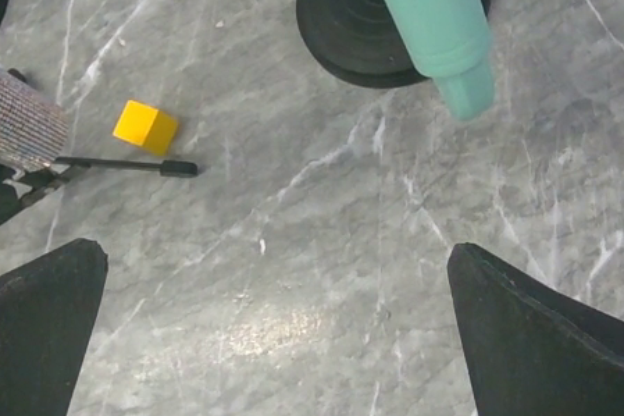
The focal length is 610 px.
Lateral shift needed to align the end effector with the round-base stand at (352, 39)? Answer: 38 millimetres to the right
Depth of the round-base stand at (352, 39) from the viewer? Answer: 349 millimetres
